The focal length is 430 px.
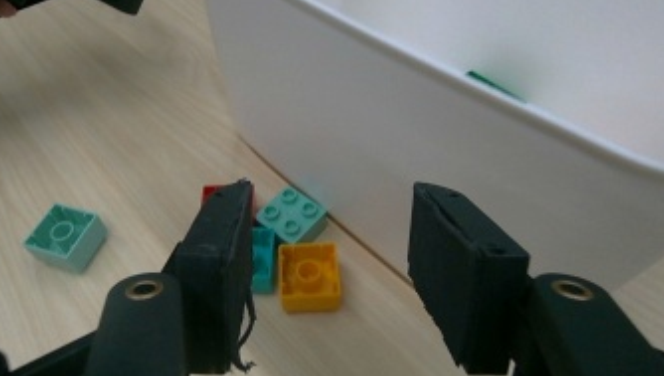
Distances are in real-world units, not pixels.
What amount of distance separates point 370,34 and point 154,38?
326 millimetres

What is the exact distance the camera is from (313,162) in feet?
0.783

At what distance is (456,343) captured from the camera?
0.263 ft

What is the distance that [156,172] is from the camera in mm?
299

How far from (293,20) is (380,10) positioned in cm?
20.4

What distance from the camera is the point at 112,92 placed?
35.1cm

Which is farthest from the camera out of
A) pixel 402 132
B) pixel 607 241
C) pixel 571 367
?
pixel 402 132

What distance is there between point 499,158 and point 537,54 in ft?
0.640

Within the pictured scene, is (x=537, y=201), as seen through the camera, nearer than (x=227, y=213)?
No

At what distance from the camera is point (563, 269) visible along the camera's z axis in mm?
156

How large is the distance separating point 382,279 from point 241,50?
15.0 centimetres

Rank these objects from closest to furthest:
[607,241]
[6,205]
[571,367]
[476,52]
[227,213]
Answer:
[571,367] → [227,213] → [607,241] → [6,205] → [476,52]

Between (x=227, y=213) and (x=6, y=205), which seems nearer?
(x=227, y=213)

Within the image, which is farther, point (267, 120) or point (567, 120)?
point (567, 120)

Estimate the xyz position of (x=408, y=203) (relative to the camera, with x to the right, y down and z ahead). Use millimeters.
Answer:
(33, 7, 195)

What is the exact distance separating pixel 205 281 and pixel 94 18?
1.497 feet

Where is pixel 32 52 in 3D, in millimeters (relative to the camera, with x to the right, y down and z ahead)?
(-283, -128, 382)

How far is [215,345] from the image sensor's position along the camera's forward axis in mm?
74

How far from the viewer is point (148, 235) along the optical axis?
266mm

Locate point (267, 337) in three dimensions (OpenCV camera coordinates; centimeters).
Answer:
(-3.5, 8.0, 23.1)

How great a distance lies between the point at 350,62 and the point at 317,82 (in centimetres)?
2.8

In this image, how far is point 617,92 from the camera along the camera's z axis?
0.275m

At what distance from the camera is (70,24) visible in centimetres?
41.3
